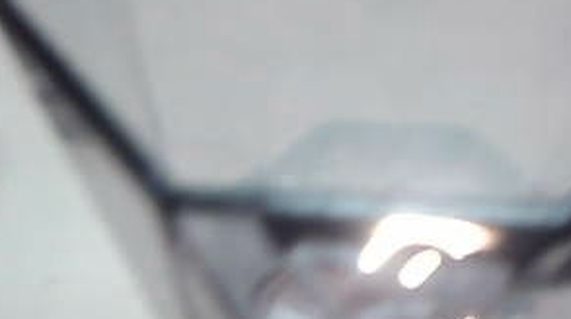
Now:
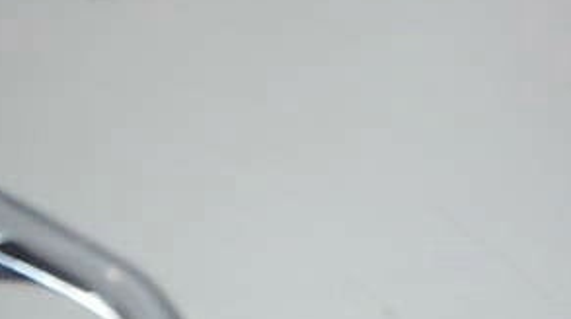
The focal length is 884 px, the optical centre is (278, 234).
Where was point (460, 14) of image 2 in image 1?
out of view
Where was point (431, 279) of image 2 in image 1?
out of view
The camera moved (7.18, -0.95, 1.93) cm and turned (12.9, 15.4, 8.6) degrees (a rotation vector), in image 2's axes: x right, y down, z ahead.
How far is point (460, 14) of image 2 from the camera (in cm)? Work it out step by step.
Same point in image 1: out of view, so can't triangulate
Depth by eye ≈ 28.9 cm
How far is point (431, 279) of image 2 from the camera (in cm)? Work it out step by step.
Same point in image 1: out of view, so can't triangulate
Depth by eye ≈ 20.8 cm
